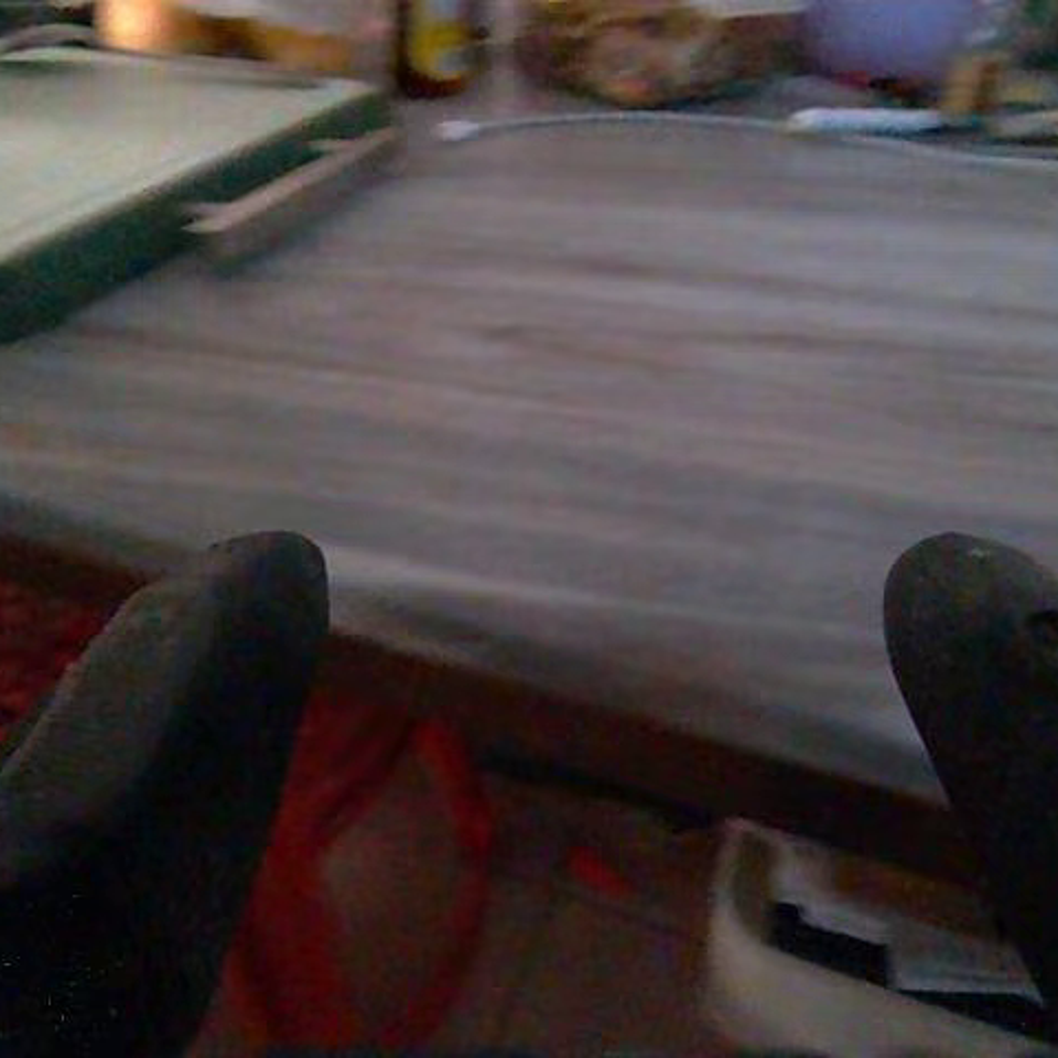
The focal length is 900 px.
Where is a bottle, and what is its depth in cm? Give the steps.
Position in the image: (433, 65)
Endpoints: (395, 49), (470, 49)
Apparent size = 470 - 395 = 75 px
Physical size: about 4.1 cm
Depth = focal length * physical size / apparent size = 900 * 4.1 / 75 = 49.2 cm
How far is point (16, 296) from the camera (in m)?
0.237
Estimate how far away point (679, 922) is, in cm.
83.1
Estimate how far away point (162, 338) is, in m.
0.241
